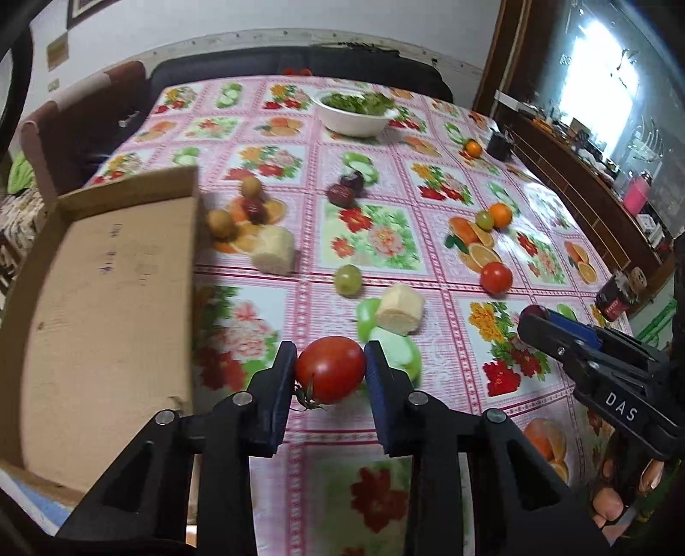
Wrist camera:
Q: what depth is the red tomato @ (329, 368) at
Give it in inches. No need to be exact. Tell me briefly.
A: The estimated depth of the red tomato @ (329, 368) from the camera is 4 inches.
Q: How far is it from the cardboard box @ (107, 299) over to point (215, 110) (inches)? No need to be exact. Tell me briefly.
A: The 3D distance between the cardboard box @ (107, 299) and point (215, 110) comes to 17 inches.
Q: Is point (435, 158) nearer the camera than point (130, 281) is?
A: no
Q: Looking at this photo, what's the depth of the cardboard box @ (107, 299) (inches)? No need to be exact. Tell me briefly.
A: The camera is separated from the cardboard box @ (107, 299) by 6 inches.
